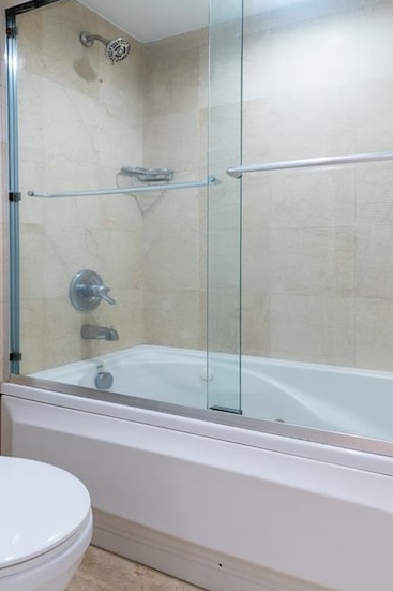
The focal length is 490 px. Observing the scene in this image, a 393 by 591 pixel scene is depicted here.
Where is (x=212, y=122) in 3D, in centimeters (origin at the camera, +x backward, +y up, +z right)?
(-171, 59, 5)

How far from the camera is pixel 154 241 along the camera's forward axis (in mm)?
2203

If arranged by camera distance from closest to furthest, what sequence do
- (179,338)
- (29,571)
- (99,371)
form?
(29,571), (99,371), (179,338)

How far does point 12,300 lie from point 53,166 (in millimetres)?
541

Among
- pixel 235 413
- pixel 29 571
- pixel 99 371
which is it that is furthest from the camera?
pixel 99 371

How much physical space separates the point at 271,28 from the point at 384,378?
143 centimetres

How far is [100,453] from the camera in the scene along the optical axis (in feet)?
4.68

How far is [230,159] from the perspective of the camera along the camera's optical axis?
1.66m

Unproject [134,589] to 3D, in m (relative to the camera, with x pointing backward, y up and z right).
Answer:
(-1.33, -0.81, -0.17)

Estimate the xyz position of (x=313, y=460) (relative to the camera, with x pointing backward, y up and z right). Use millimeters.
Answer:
(-1168, -391, 273)

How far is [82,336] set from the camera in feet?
6.29

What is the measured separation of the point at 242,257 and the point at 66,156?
81 centimetres

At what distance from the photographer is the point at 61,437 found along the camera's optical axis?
1505mm

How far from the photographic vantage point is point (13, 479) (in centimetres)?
99

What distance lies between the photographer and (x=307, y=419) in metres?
1.50

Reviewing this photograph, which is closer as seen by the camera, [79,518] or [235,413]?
[79,518]

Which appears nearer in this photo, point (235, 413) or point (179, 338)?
point (235, 413)

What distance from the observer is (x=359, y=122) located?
76.9 inches

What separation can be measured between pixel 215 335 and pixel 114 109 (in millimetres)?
1109

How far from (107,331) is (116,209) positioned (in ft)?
1.73

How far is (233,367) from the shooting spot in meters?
1.56

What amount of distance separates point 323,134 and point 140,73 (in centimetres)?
86
